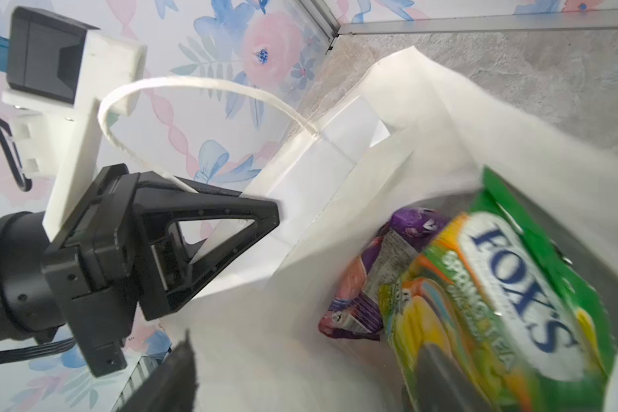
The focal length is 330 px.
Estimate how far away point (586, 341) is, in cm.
17.0
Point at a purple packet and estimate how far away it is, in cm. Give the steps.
Position in the image: (369, 281)
Endpoints: (342, 338), (419, 208)
Span in pixels = √((419 − 342)² + (338 − 208)²) = 151 px
Real span ≈ 12.6 cm
Depth = focal length × real span / span in pixels = 330 × 12.6 / 151 = 27.5 cm
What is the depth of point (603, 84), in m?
0.336
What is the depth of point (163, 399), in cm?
7.0
